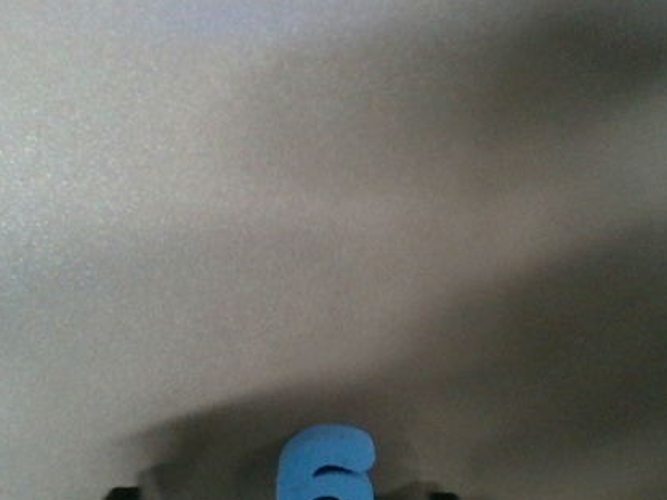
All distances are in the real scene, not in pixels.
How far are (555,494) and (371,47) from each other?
0.116m

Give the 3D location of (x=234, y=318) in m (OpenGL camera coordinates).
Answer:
(-0.023, -0.016, -0.142)

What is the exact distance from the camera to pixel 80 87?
0.431 ft

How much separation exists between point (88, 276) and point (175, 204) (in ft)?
0.086

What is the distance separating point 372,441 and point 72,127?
98 mm

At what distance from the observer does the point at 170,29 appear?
5.11 inches

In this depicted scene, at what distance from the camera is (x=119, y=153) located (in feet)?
0.440

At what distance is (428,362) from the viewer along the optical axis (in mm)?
145

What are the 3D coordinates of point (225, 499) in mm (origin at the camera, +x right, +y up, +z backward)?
(-27, -62, -150)

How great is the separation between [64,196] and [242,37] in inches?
2.02

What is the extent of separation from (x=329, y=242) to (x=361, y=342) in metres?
0.025

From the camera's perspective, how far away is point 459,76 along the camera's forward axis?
0.134 m

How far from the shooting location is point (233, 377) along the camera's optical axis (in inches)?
5.68

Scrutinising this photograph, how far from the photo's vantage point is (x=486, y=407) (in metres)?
0.148

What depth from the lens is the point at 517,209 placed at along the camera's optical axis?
0.139m

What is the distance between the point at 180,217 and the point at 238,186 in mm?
14

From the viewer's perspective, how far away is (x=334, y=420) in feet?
0.483

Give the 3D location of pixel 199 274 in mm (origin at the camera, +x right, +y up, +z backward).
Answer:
(-30, -6, -139)
